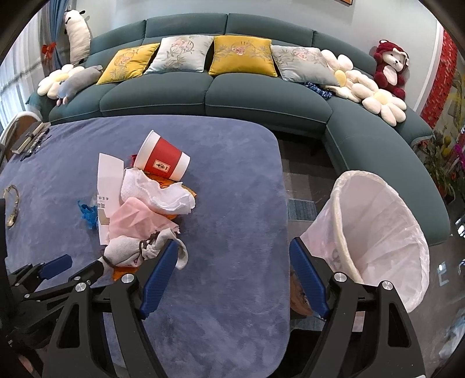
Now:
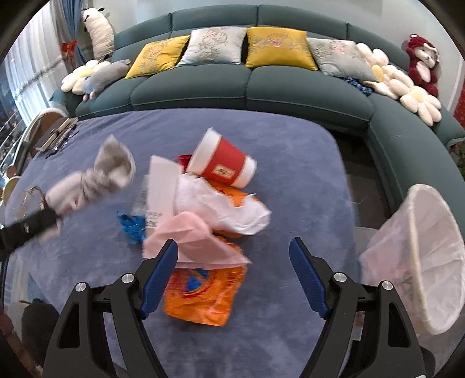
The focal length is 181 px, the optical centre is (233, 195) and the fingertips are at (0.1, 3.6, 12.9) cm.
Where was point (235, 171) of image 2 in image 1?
[170, 166]
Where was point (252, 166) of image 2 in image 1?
[185, 161]
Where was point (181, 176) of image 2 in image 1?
[127, 169]
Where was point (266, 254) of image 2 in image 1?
[195, 235]
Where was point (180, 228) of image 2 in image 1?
[131, 212]
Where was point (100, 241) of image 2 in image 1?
[65, 230]
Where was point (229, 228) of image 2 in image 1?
[157, 207]
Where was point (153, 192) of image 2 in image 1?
[101, 180]
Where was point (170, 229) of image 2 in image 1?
[124, 214]
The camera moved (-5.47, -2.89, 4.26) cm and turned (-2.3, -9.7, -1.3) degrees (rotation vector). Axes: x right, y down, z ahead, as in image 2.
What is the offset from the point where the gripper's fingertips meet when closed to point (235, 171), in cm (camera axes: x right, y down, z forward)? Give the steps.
In image 1: (170, 166)
Lens distortion: too large to triangulate
Depth by eye ≈ 25.0 cm
Right of the camera = (x - centre x) × depth / focal length = (235 - 233) × 25.0 / 181 = 0.3 cm
Down from the camera = (y - centre y) × depth / focal length = (171 - 195) × 25.0 / 181 = -3.3 cm
Offset = (right, down, depth) - fingertips = (0.3, -3.3, 25.0) - (0.1, 3.6, 12.9) = (0.2, -6.9, 12.1) cm
Would closing now pinch that exact spot? no
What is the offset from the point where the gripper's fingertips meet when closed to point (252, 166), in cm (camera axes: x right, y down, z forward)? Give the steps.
In image 1: (185, 161)
Lens distortion: small
With the camera's turn undone = (185, 161) rotated by (2.3, 9.7, 1.3) degrees = (217, 154)
Parallax in x = 217 - 252 = -35 px
Pixels from centre = 217 - 233 = -16 px
Depth = (focal length × move right - pixels from centre × move ahead) / parallax = (181 × (-5.47) - (-16) × 4.26) / (-35) = (-990.07 - (-68.16)) / (-35) = -921.91 / (-35) = 26.3 cm
Right of the camera = (x - centre x) × depth / focal length = (252 - 233) × 26.3 / 181 = 2.8 cm
Down from the camera = (y - centre y) × depth / focal length = (166 - 195) × 26.3 / 181 = -4.2 cm
Offset = (right, down, depth) - fingertips = (2.8, -4.2, 26.3) - (0.1, 3.6, 12.9) = (2.7, -7.8, 13.4) cm
Would closing now pinch that exact spot? no
